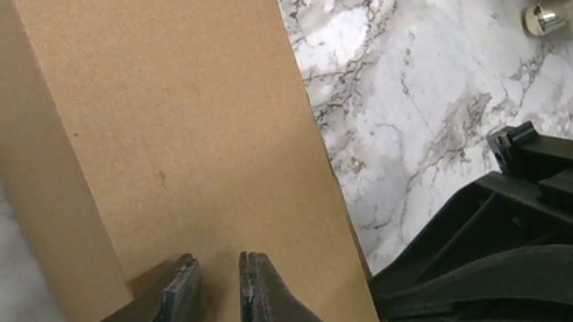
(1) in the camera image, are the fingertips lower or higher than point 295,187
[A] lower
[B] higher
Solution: A
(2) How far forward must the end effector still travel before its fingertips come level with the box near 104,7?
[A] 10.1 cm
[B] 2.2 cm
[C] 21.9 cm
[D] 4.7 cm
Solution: D
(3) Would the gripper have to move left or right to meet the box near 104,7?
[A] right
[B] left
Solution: B
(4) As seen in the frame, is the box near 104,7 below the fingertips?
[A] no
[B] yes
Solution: A
